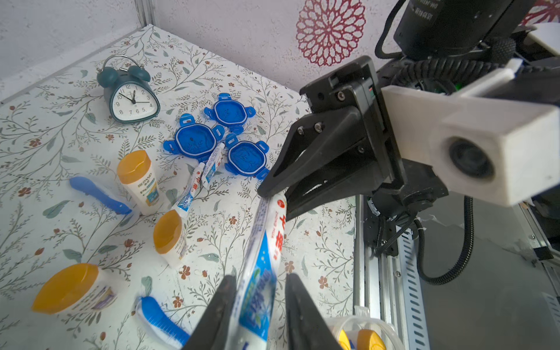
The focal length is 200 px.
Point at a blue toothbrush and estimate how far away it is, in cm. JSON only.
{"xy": [80, 183], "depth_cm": 31.5}
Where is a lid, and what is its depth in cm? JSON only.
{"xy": [71, 283], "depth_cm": 16.8}
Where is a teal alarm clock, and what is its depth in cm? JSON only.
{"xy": [131, 99], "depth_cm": 35.9}
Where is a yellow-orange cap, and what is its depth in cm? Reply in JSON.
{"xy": [168, 227], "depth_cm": 21.0}
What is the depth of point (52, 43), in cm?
41.3
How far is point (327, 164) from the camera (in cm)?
13.7
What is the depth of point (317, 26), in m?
0.507
